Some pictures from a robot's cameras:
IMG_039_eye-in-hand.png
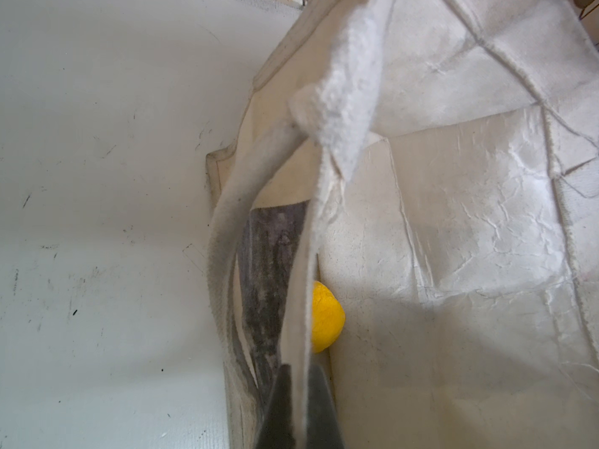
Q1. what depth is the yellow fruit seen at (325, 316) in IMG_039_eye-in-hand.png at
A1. The yellow fruit seen at (325, 316) in IMG_039_eye-in-hand.png is at a depth of 296 millimeters.

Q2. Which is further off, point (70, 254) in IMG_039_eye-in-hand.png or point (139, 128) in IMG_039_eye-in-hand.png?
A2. Of point (70, 254) in IMG_039_eye-in-hand.png and point (139, 128) in IMG_039_eye-in-hand.png, the one with the larger depth is point (139, 128) in IMG_039_eye-in-hand.png.

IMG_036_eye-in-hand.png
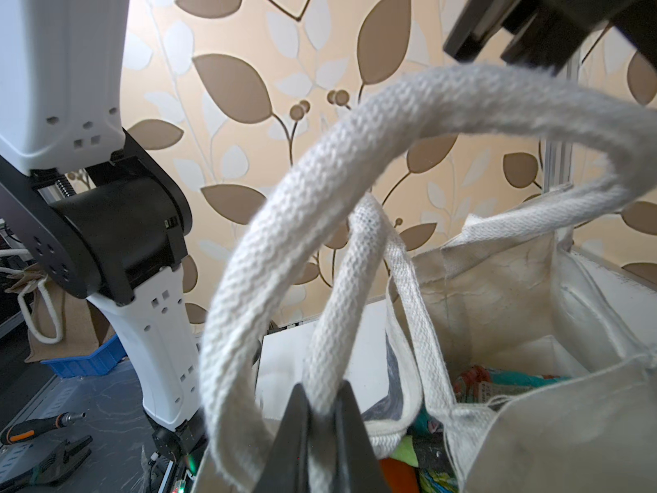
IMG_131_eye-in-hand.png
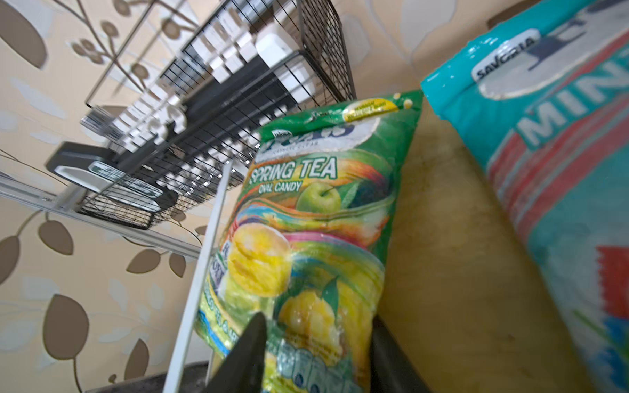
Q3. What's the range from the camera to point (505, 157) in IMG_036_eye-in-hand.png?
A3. Point (505, 157) in IMG_036_eye-in-hand.png is at a depth of 608 millimeters.

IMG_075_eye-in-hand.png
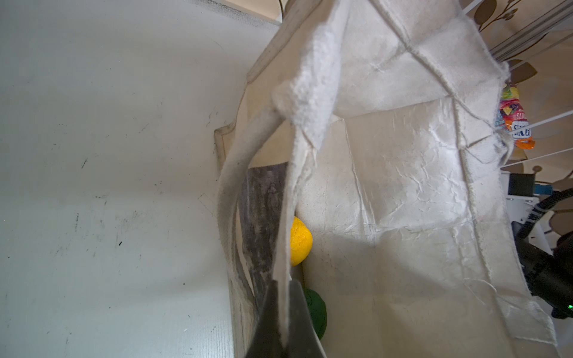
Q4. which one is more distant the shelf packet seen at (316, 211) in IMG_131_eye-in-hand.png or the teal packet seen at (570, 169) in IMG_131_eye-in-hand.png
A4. Between the shelf packet seen at (316, 211) in IMG_131_eye-in-hand.png and the teal packet seen at (570, 169) in IMG_131_eye-in-hand.png, the one lying at greater depth is the shelf packet.

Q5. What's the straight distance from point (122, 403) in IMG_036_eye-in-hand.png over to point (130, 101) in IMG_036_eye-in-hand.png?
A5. The real-world distance between point (122, 403) in IMG_036_eye-in-hand.png and point (130, 101) in IMG_036_eye-in-hand.png is approximately 558 millimeters.

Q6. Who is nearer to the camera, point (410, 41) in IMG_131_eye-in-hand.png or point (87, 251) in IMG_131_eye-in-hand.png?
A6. The nearer to the camera, of point (410, 41) in IMG_131_eye-in-hand.png and point (87, 251) in IMG_131_eye-in-hand.png, is point (410, 41) in IMG_131_eye-in-hand.png.

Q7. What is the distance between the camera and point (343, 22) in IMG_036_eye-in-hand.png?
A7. The range from the camera to point (343, 22) in IMG_036_eye-in-hand.png is 480 millimeters.

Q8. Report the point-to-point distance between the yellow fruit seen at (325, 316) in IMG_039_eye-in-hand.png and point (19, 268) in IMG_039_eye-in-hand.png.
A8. The distance separating the yellow fruit seen at (325, 316) in IMG_039_eye-in-hand.png and point (19, 268) in IMG_039_eye-in-hand.png is roughly 282 millimeters.

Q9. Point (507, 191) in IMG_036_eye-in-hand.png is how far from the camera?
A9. Point (507, 191) in IMG_036_eye-in-hand.png appears at a camera distance of 640 millimeters.

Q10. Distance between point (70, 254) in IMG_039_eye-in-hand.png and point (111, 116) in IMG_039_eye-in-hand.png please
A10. From point (70, 254) in IMG_039_eye-in-hand.png to point (111, 116) in IMG_039_eye-in-hand.png it is 148 millimeters.

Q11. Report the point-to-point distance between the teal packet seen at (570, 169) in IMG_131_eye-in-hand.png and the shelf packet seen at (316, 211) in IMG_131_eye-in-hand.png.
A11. The teal packet seen at (570, 169) in IMG_131_eye-in-hand.png and the shelf packet seen at (316, 211) in IMG_131_eye-in-hand.png sit about 73 millimeters from each other.

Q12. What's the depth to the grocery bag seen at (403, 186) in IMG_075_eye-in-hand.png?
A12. Seen from the camera, the grocery bag seen at (403, 186) in IMG_075_eye-in-hand.png lies at a depth of 254 millimeters.

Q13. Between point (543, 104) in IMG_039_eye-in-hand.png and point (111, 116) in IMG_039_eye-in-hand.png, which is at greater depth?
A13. Of point (543, 104) in IMG_039_eye-in-hand.png and point (111, 116) in IMG_039_eye-in-hand.png, the more remote from the camera is point (111, 116) in IMG_039_eye-in-hand.png.

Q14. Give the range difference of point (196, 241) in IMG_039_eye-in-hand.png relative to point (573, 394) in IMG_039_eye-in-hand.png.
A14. Relative to the camera, point (196, 241) in IMG_039_eye-in-hand.png is deeper than point (573, 394) in IMG_039_eye-in-hand.png by 102 millimeters.

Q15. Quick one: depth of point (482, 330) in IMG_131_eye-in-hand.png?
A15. The image puts point (482, 330) in IMG_131_eye-in-hand.png at a depth of 78 millimeters.

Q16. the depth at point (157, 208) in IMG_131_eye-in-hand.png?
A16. The camera sees point (157, 208) in IMG_131_eye-in-hand.png at a depth of 340 millimeters.

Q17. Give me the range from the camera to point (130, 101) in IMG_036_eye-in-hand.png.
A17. Point (130, 101) in IMG_036_eye-in-hand.png lies at roughly 494 millimeters from the camera.

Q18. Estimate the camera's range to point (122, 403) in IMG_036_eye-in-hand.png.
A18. Point (122, 403) in IMG_036_eye-in-hand.png lies at roughly 563 millimeters from the camera.

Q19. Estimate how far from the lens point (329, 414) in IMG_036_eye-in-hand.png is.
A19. Measured from the camera, point (329, 414) in IMG_036_eye-in-hand.png is 80 millimeters away.

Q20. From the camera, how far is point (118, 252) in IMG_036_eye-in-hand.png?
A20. From where the picture was taken, point (118, 252) in IMG_036_eye-in-hand.png is about 196 millimeters away.

